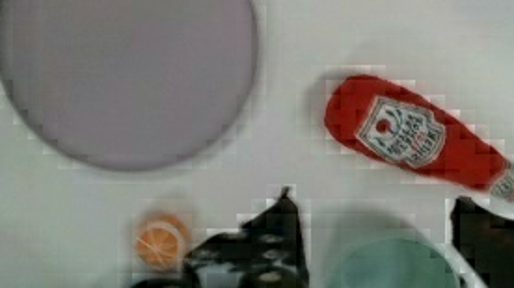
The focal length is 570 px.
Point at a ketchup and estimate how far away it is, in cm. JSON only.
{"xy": [382, 121], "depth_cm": 54.2}
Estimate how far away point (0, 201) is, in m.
0.57
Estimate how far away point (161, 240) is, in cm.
56.6
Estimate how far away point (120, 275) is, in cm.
57.1
